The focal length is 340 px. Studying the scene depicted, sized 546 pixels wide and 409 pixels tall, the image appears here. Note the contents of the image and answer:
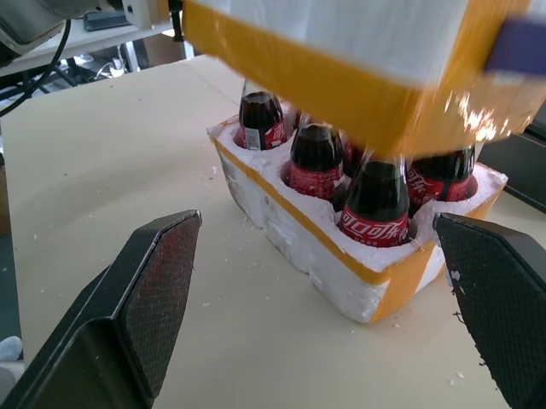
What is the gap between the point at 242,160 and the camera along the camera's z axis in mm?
335

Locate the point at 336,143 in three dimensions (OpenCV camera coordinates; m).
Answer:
(0.058, -0.052, 0.289)

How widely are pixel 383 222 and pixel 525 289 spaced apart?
182 mm

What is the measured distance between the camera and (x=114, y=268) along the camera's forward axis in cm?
6.7

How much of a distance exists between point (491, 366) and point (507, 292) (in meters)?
0.018

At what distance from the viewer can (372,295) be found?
255mm

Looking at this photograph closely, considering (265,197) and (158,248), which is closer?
(158,248)

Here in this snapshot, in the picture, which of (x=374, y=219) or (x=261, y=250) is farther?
(x=261, y=250)

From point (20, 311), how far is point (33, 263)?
64mm

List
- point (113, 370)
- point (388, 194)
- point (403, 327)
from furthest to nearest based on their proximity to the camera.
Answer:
1. point (403, 327)
2. point (388, 194)
3. point (113, 370)

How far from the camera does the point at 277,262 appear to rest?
0.365 metres

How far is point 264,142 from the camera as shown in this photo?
0.356 m

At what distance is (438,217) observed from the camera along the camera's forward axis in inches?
4.09

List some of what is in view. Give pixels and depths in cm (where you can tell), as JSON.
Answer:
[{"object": "box", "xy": [359, 60]}, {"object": "crate", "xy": [299, 230], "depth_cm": 29.4}]

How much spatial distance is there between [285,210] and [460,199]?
14.7cm

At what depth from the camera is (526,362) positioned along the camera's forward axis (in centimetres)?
6.4

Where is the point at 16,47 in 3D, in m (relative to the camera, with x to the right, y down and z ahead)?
(-0.220, -0.137, 0.291)

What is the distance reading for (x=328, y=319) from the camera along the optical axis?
31.3 cm
